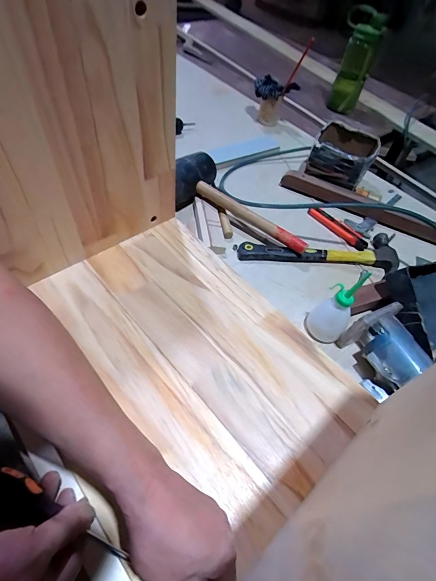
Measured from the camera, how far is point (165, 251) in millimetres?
551

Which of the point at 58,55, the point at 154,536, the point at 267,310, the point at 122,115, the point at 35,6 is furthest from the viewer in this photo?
the point at 267,310

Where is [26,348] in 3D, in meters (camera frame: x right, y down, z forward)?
(-0.150, 0.045, 0.247)

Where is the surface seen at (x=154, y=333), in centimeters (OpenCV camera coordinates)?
(-9.2, 6.3, 45.6)

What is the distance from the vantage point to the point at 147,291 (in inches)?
19.59

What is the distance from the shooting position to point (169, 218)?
0.599 m

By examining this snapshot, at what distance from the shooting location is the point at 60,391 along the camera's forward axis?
24.8 centimetres

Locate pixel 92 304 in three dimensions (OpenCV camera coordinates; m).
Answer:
(-0.188, 0.021, 0.474)

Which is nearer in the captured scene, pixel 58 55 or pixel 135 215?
pixel 58 55

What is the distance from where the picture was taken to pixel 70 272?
0.502 m

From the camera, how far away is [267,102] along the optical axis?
89.3cm

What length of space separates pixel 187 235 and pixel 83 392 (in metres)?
0.378

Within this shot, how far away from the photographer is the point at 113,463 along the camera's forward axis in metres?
0.243

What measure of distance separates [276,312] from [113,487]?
33.1cm

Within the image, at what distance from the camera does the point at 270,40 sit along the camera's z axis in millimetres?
1298

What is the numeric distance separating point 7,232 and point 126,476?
334 mm

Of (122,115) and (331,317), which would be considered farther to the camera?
(331,317)

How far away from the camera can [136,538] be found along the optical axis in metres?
0.240

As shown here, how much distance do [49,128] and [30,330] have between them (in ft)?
0.769

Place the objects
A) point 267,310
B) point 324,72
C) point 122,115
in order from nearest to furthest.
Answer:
point 122,115 < point 267,310 < point 324,72

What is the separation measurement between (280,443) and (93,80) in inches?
18.53

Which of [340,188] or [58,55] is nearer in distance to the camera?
[58,55]

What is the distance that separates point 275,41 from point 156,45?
46.93 inches
